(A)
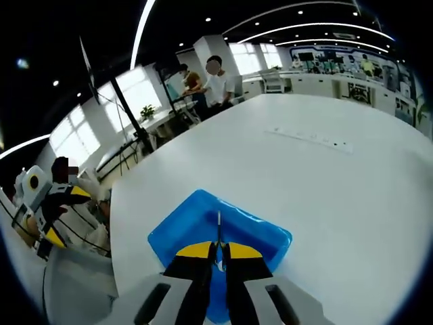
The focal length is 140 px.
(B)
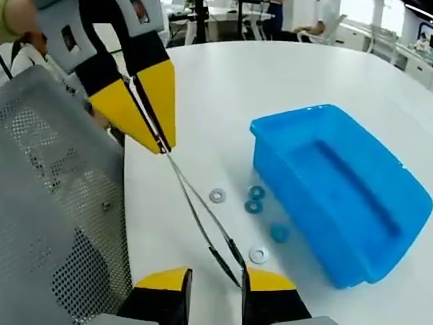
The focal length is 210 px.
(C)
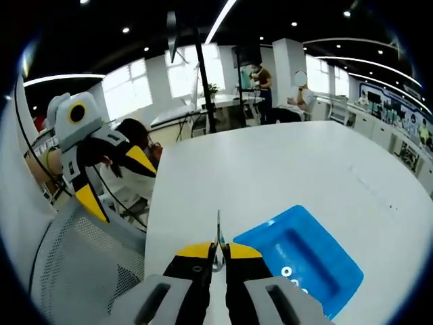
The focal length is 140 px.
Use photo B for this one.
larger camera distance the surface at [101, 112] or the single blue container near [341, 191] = The single blue container near [341, 191]
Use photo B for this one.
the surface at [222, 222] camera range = 17.8 cm
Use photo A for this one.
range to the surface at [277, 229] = 14.0 cm
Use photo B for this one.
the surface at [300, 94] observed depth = 34.9 cm
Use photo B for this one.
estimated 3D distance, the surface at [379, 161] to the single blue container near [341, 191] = 5.4 cm
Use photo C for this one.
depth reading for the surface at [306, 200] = 26.3 cm
